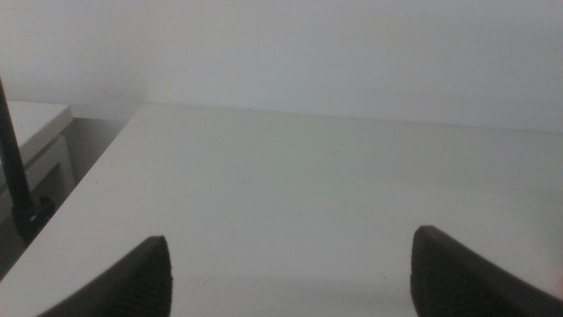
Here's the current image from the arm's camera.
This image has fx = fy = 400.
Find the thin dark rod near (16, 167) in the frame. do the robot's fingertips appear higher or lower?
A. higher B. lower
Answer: B.
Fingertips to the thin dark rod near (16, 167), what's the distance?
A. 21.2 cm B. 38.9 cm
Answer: B.
